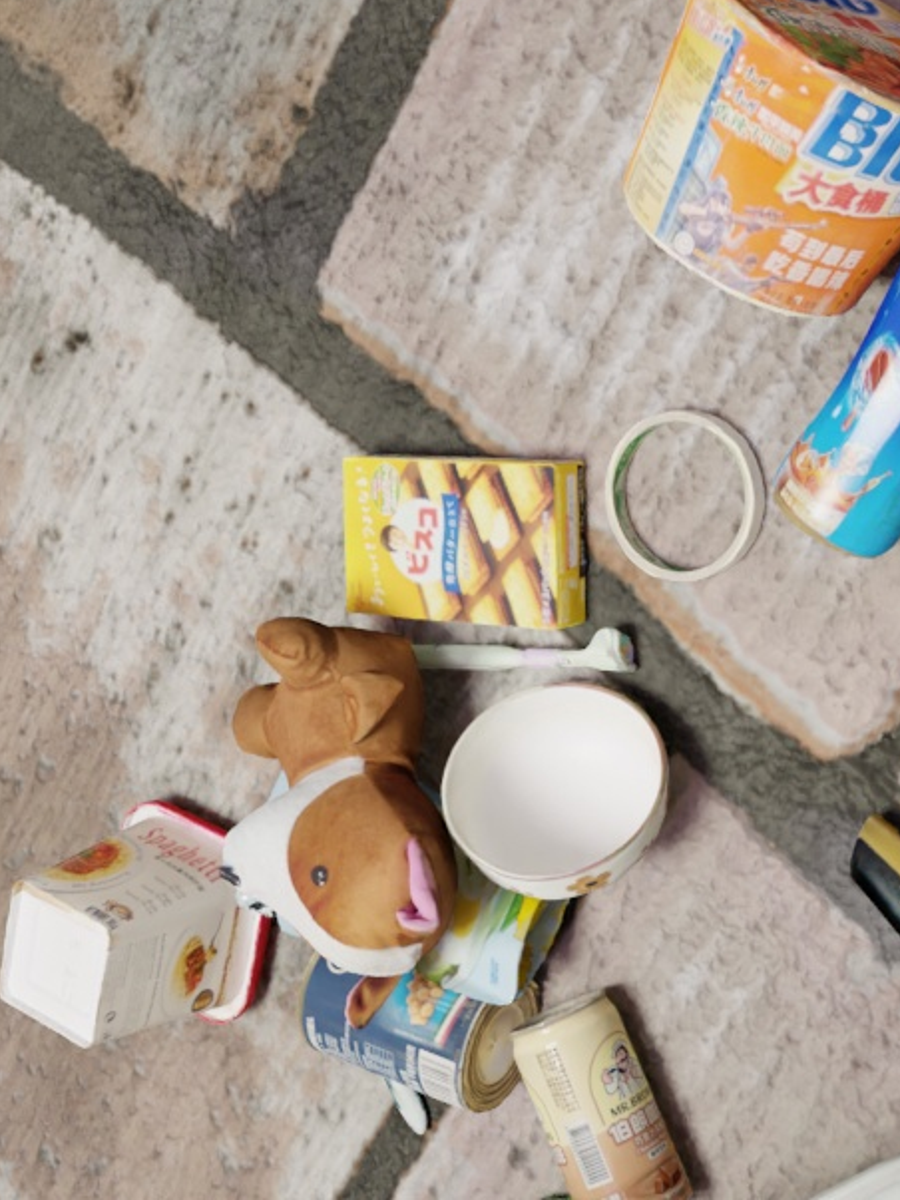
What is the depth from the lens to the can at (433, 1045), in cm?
98.5
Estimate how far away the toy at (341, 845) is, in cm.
92.5
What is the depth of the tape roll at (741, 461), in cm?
91.5
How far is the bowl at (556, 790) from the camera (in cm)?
92.4
